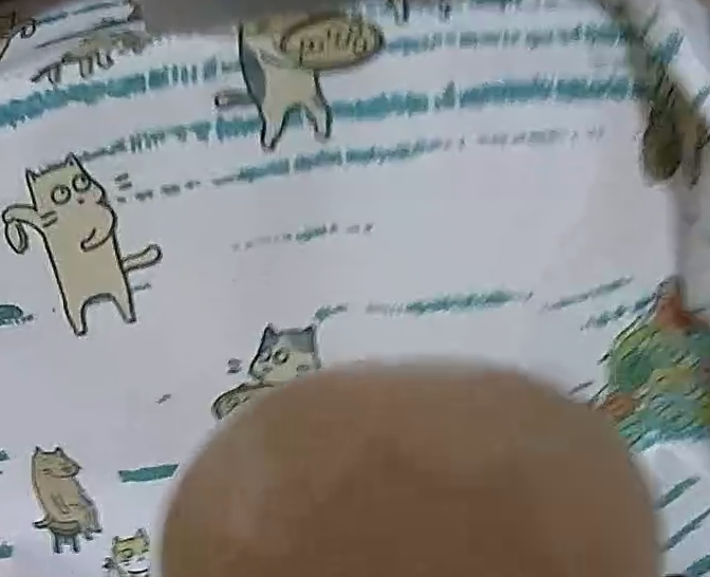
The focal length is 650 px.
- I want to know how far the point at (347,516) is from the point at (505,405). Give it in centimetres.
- roughly 4.1cm
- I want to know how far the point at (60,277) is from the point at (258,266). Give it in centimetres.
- roughly 5.9cm
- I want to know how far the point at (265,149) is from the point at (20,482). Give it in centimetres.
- roughly 14.8cm
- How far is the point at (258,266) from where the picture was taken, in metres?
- I'd estimate 0.186m.
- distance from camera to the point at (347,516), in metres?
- Around 0.131m.
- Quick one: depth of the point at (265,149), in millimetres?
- The camera is 174mm from the point at (265,149).
